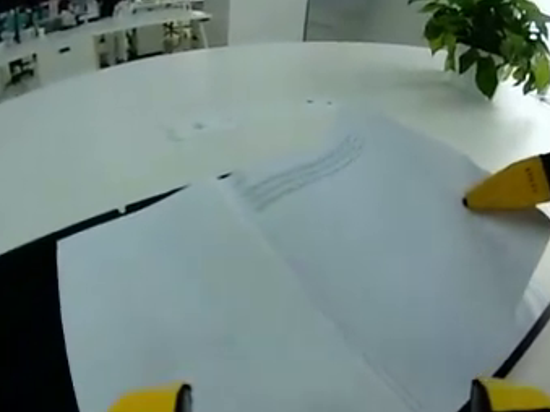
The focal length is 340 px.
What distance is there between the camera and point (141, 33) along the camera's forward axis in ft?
13.33

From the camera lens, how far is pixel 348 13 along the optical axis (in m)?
2.92

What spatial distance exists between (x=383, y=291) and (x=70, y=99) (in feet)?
2.40

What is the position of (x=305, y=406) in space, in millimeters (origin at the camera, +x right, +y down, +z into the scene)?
(14, 114, 171)

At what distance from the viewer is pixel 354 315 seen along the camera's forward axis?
219mm

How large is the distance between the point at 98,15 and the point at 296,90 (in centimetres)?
426.3

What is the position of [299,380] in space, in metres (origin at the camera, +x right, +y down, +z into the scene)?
(0.012, 0.103, 0.184)

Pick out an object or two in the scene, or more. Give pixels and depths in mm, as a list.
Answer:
- pages (297,312): 224 mm
- potted plant (490,34): 599 mm

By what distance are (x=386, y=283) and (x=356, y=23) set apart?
3.29 m

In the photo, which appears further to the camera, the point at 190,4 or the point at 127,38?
the point at 190,4

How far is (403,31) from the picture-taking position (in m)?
2.52

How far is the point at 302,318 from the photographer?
0.22 metres

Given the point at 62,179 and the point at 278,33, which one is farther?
the point at 278,33

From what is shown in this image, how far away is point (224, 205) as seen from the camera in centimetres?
31.7

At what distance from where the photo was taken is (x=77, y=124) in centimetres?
51.5

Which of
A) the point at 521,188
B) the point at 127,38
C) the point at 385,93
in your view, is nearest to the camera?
the point at 521,188

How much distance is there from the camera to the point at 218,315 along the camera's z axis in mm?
224

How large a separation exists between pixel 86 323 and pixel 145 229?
105 mm
